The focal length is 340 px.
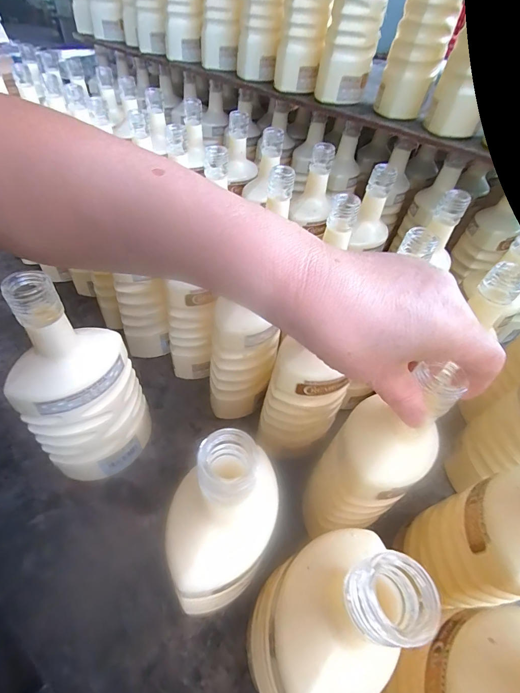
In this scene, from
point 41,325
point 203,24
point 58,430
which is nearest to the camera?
point 41,325

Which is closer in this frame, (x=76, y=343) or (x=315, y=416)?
(x=76, y=343)

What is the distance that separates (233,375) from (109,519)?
20.4cm

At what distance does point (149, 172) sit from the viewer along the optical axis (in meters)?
0.169

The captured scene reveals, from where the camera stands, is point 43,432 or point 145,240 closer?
point 145,240

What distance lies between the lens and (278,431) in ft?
1.289

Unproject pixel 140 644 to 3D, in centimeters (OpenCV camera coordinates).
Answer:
(-10.9, 26.8, 30.9)

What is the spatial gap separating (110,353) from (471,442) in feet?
1.297

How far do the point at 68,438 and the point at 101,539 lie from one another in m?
0.122

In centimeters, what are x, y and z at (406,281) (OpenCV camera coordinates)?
(7.5, -3.4, 17.4)

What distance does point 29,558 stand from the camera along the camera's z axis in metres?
0.335

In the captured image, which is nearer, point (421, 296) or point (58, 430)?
point (421, 296)

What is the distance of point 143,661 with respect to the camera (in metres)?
0.304

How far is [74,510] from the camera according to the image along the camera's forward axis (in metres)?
0.371

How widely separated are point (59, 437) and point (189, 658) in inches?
9.07

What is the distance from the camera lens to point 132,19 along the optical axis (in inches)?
26.68

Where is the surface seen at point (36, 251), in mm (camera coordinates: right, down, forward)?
(-132, -56, 193)

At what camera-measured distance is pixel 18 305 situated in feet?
0.766

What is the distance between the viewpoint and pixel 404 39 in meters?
0.455

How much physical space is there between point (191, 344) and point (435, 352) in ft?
1.058

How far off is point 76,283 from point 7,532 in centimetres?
37.4

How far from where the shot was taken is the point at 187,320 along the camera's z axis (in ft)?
1.342

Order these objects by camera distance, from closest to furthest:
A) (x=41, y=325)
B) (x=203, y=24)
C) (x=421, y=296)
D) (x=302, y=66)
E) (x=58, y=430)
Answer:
(x=421, y=296) → (x=41, y=325) → (x=58, y=430) → (x=302, y=66) → (x=203, y=24)
